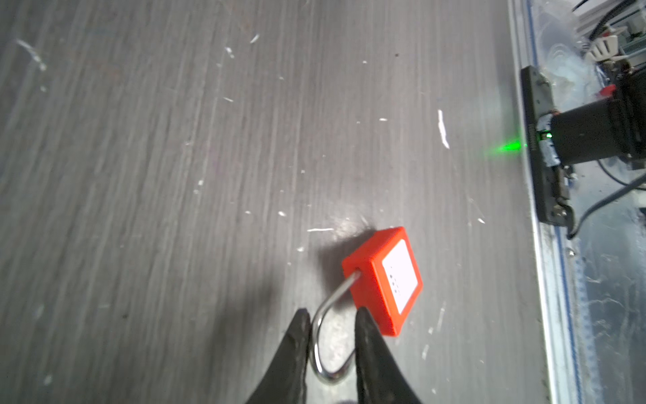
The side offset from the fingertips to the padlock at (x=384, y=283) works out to 28 mm to the right.
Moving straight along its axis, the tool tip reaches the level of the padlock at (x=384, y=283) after 21 mm.
